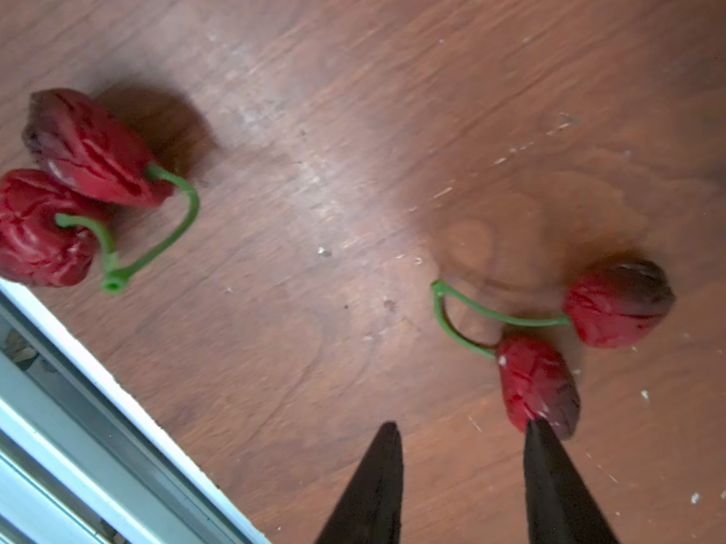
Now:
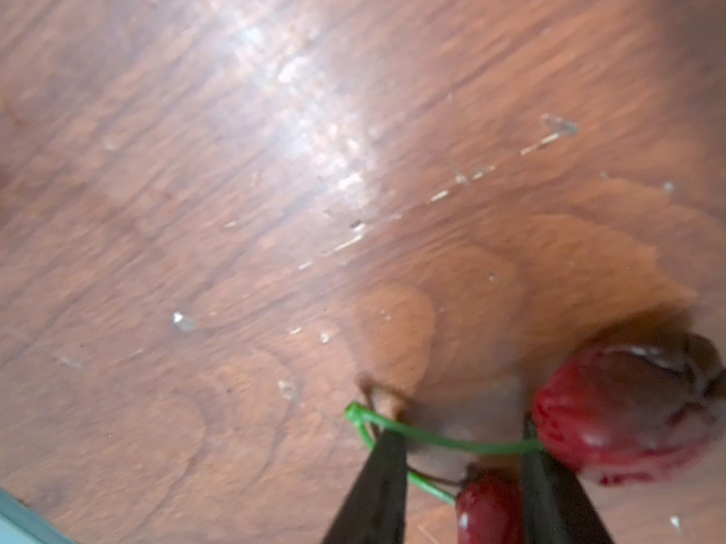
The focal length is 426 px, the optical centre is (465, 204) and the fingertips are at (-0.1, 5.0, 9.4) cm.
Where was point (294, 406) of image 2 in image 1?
[391, 316]
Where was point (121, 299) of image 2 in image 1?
[283, 238]
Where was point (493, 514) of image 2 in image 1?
[524, 352]
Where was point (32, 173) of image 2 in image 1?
[245, 151]
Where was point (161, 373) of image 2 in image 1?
[299, 295]
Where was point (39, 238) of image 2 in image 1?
[237, 195]
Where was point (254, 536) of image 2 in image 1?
[341, 438]
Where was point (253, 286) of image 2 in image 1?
[376, 225]
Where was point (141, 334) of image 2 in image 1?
[291, 265]
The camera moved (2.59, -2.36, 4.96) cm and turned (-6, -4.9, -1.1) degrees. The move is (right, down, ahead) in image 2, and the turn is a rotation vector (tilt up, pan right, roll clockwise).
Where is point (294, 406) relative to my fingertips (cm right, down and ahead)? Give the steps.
Same point in image 1: (391, 316)
Lens distortion: small
With the camera's turn undone = (391, 316) rotated by (6, 4.9, 1.1) degrees = (428, 267)
Parallax in y = 267 − 406 = -139 px
Pixels from centre = 267 − 204 = 63 px
Depth = (focal length × move down − pixels from centre × move ahead) ÷ parallax = (426 × (-2.36) − 63 × 4.96) ÷ (-139) = (-1005.36 − 312.48) ÷ (-139) = -1317.84 ÷ (-139) = 9.5 cm
Right of the camera ≈ -3.8 cm
Down from the camera ≈ 4.2 cm
From the fingertips = (right, down, depth) − fingertips = (-3.8, 4.2, 9.5) − (-0.1, 5.0, 9.4) = (-3.7, -0.8, 0.1) cm
Is that point where the fingertips would close? maybe
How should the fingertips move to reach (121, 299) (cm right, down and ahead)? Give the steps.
Same point in image 1: (283, 238)
Lens distortion: small
With the camera's turn undone = (283, 238) rotated by (6, 4.9, 1.1) degrees = (325, 190)
Parallax in x = 325 − 121 = 204 px
Pixels from centre = 325 − 465 = -140 px
Depth = (focal length × move right − pixels from centre × move ahead) ÷ parallax = (426 × 2.59 − (-140) × 4.96) ÷ 204 = (1103.34 − (-694.4)) ÷ 204 = 1797.74 ÷ 204 = 8.8 cm
Right of the camera ≈ -7.1 cm
Down from the camera ≈ 1.8 cm
From the fingertips = (right, down, depth) − fingertips = (-7.1, 1.8, 8.8) − (-0.1, 5.0, 9.4) = (-7.0, -3.2, -0.6) cm
Is that point where the fingertips would close? no
